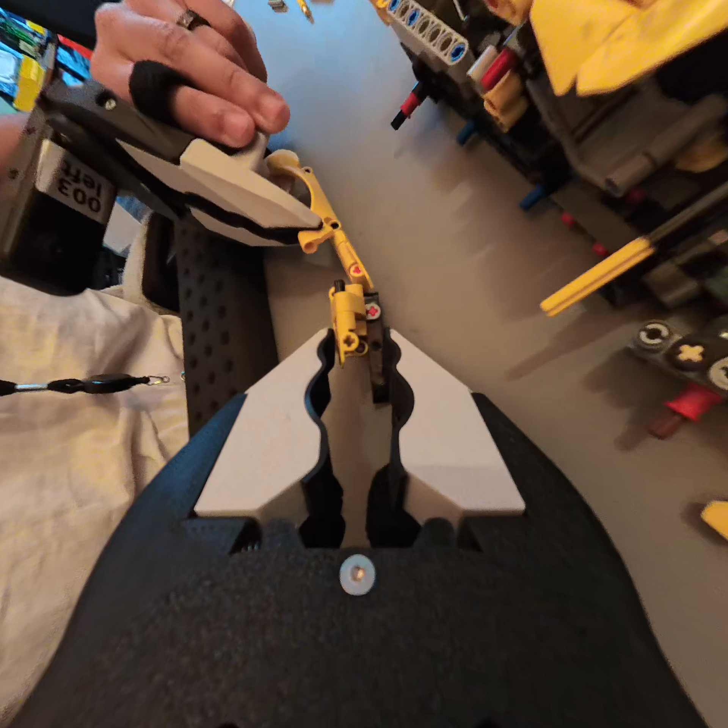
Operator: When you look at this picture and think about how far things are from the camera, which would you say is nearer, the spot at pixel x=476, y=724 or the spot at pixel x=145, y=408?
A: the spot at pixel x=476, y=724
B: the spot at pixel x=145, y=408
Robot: A
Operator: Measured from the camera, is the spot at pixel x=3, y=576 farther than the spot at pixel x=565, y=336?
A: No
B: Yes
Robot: B
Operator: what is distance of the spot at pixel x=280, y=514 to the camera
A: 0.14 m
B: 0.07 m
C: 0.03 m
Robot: B
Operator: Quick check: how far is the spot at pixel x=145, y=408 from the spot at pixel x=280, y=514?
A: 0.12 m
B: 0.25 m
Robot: B
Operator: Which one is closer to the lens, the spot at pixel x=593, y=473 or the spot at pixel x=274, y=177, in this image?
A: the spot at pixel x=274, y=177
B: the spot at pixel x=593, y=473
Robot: B
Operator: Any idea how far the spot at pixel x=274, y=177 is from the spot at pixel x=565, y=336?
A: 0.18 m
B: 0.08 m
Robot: A
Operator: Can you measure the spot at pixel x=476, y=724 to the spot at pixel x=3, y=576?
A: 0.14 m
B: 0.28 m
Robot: B
